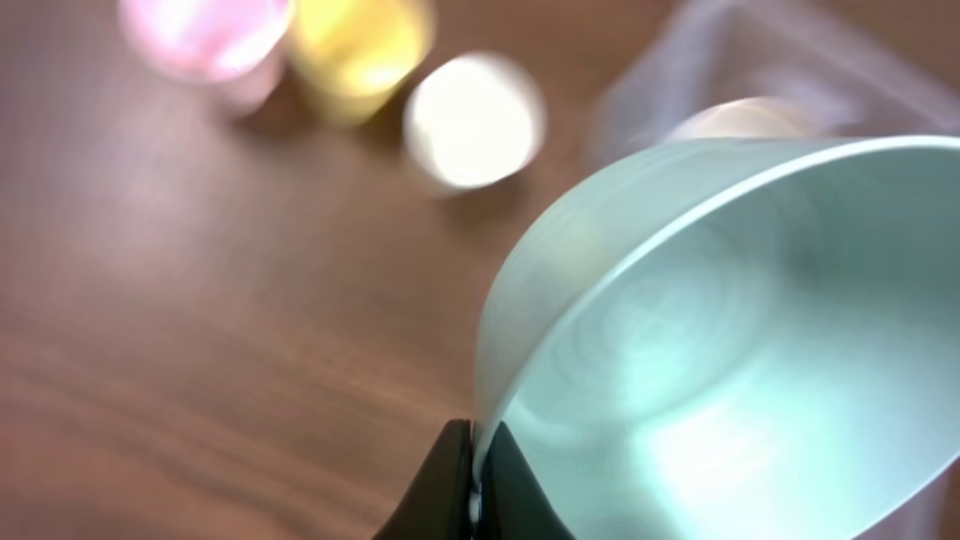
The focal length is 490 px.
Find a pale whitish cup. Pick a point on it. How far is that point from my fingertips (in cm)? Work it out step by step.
Where the fingertips would meet: at (478, 443), depth ≈ 9.5 cm
Pale whitish cup: at (474, 117), depth ≈ 31.6 cm
Forward = object depth − fingertip depth = 31.6 − 9.5 = 22.1 cm
Right of the fingertips ≈ -0.5 cm
Down from the fingertips ≈ -13.4 cm
Distance = √(forward² + right² + down²) = √(22.1² + (-0.5)² + (-13.4)²) = 25.8 cm
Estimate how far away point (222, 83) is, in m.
0.290
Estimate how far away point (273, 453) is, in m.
0.330
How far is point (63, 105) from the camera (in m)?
0.306
